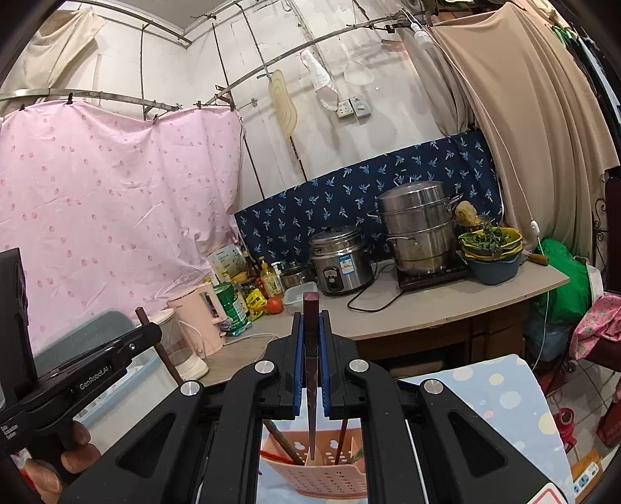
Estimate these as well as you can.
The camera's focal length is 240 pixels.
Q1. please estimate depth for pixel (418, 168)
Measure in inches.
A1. 39.6 inches

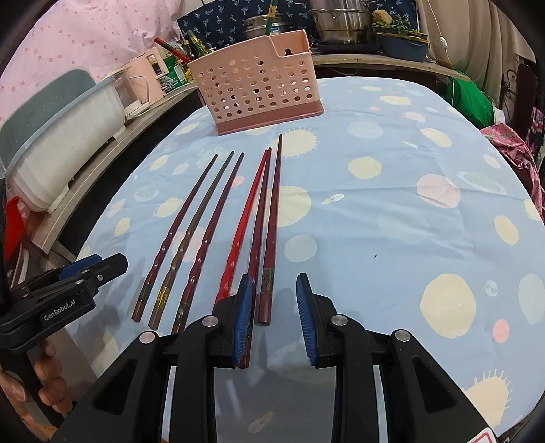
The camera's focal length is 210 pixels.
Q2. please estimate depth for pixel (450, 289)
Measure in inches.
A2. 4.0 inches

